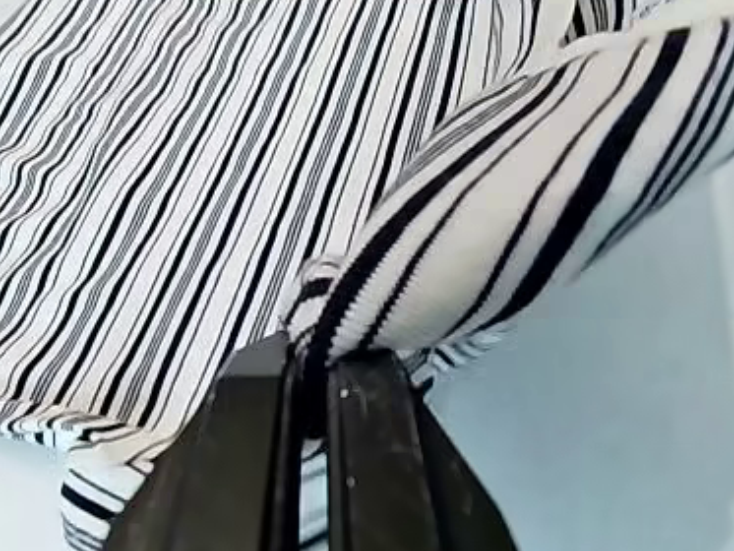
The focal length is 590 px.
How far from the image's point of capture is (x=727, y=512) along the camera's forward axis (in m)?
0.15

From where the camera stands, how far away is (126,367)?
0.20 meters

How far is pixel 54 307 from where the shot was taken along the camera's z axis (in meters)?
0.22

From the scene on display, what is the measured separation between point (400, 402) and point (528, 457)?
0.359 ft

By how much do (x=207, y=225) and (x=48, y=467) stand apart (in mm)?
105

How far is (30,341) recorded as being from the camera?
21.4 centimetres

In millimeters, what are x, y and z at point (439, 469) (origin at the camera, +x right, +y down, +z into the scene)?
(8, 21, 64)

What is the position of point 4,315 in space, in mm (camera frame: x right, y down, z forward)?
(-141, 16, 224)

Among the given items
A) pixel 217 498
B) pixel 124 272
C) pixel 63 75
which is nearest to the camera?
pixel 217 498

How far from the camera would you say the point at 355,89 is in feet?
0.89

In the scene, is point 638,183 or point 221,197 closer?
point 638,183

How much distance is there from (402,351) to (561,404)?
10.8 cm

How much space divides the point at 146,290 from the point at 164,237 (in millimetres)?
26

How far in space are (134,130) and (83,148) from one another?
2.6 cm

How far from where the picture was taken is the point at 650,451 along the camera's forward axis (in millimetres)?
163

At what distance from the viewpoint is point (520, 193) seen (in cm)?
7.9

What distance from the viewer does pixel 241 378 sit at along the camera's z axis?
7.5cm

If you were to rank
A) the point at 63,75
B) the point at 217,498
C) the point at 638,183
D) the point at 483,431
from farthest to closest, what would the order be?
the point at 63,75, the point at 483,431, the point at 638,183, the point at 217,498

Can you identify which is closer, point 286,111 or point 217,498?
point 217,498

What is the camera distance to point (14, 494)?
0.599 ft

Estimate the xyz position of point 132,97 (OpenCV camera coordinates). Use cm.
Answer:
(-12.0, -9.1, 30.6)

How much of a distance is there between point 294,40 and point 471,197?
25.9 centimetres
